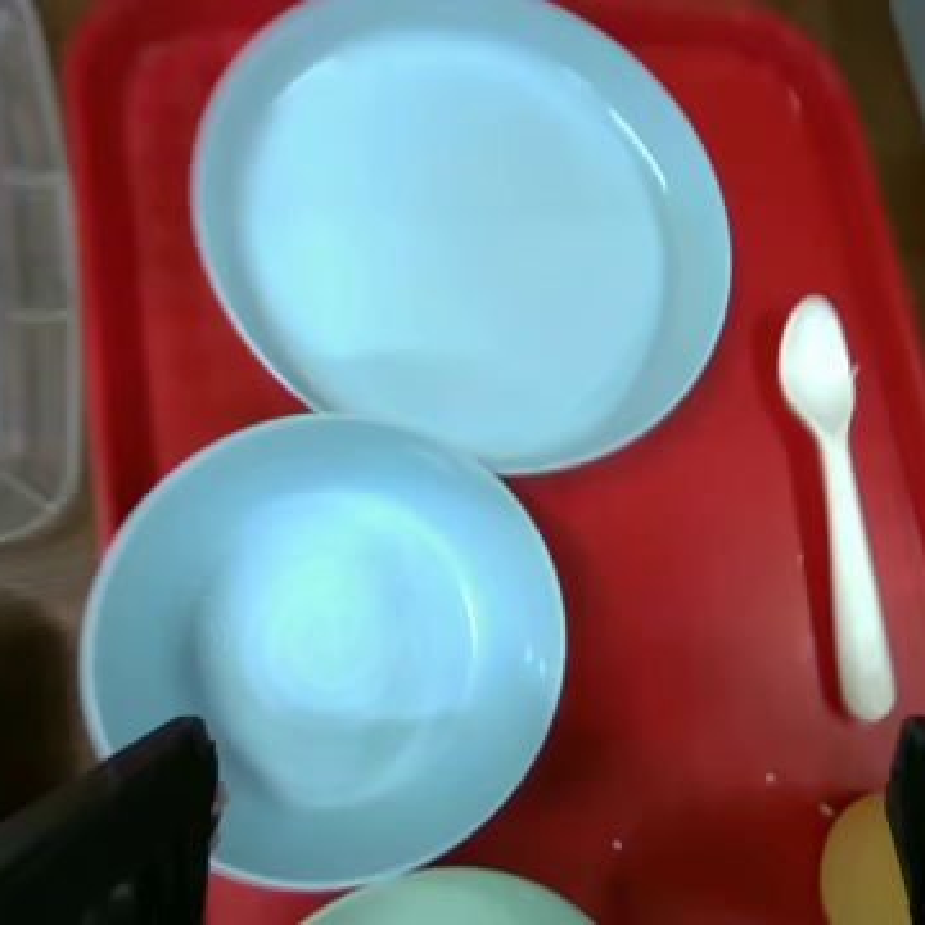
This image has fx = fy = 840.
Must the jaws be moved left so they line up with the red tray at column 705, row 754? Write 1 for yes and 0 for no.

0

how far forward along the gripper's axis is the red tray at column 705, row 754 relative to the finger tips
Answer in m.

approx. 0.140m

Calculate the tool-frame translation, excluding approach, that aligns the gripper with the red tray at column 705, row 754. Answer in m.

0.049m to the right, 0.140m down

